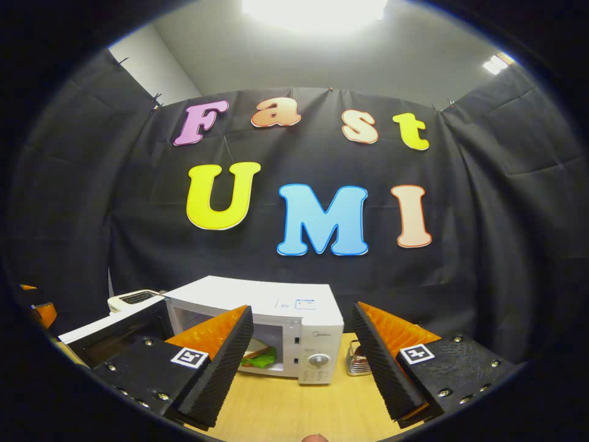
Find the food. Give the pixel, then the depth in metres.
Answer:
[258,357], 0.359 metres

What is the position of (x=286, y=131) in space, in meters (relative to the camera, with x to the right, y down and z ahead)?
(-0.037, -0.462, 0.810)

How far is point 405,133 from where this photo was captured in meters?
0.797

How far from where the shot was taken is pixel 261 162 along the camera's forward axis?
2.571 ft

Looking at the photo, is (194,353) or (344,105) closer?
(194,353)

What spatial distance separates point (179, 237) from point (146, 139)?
721mm

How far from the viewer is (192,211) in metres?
0.748

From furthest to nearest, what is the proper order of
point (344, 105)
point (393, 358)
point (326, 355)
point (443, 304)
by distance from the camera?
point (344, 105), point (443, 304), point (326, 355), point (393, 358)

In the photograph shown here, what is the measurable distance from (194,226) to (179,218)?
0.303ft

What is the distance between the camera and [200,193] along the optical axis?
2.494 feet

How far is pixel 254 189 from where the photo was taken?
76.5cm

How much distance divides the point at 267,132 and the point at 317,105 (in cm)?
31.8

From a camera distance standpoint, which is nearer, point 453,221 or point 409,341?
point 409,341

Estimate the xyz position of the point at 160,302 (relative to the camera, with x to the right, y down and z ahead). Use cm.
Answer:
(-29.8, 20.0, 32.7)

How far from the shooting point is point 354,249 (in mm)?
717

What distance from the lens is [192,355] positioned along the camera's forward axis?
64 mm

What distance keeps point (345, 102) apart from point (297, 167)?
53.4cm

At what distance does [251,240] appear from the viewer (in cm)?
73.4
